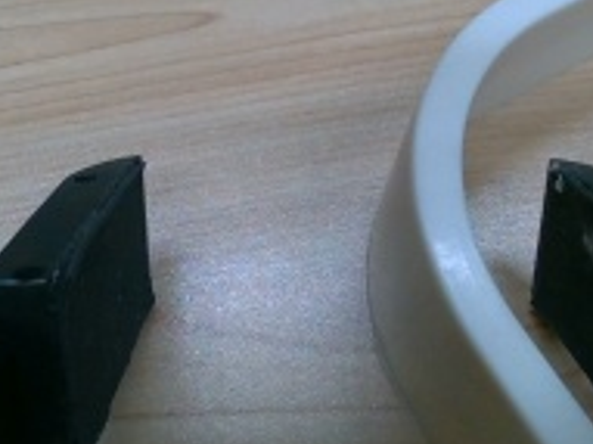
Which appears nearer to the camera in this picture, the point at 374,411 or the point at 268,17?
the point at 374,411

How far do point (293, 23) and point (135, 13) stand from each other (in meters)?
0.032

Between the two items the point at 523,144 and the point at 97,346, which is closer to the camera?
the point at 97,346

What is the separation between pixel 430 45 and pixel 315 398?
0.071m

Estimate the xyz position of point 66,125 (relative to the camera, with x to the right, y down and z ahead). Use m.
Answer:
(-0.042, -0.017, 0.120)

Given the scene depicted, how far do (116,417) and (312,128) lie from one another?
0.190 ft

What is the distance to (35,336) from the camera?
2.54 inches

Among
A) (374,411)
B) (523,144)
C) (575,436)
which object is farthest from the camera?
(523,144)

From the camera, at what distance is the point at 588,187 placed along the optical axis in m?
0.083

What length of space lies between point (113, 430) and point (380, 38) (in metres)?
0.085

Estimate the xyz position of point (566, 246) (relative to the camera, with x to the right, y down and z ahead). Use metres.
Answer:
(0.034, 0.003, 0.086)

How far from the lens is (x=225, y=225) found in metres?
0.112

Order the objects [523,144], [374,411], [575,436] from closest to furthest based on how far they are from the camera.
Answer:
[575,436] → [374,411] → [523,144]

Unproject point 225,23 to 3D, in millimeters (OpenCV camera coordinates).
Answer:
(-14, -40, 132)

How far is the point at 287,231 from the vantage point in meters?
0.112

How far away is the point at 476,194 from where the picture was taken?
11.6 cm

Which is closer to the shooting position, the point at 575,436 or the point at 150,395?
the point at 575,436

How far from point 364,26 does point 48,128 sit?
64 millimetres

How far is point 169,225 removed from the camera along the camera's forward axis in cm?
11.2

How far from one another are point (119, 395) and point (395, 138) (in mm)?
63

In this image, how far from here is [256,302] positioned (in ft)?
0.350

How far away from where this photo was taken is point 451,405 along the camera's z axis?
76mm

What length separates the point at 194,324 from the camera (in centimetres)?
10.5
